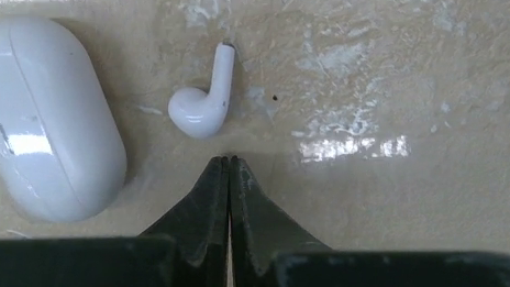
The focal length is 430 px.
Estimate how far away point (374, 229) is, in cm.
15.6
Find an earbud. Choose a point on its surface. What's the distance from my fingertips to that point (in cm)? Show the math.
Where the fingertips would meet: pixel (229, 167), depth ≈ 14.9 cm
Earbud: pixel (197, 111), depth ≈ 13.6 cm
Forward = object depth - fingertip depth = 13.6 - 14.9 = -1.3 cm
Right of the fingertips ≈ -1.0 cm
Down from the fingertips ≈ -1.9 cm
Straight-line distance = √(forward² + right² + down²) = √((-1.3)² + (-1.0)² + (-1.9)²) = 2.5 cm
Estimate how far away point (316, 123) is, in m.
0.149
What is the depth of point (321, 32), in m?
0.142
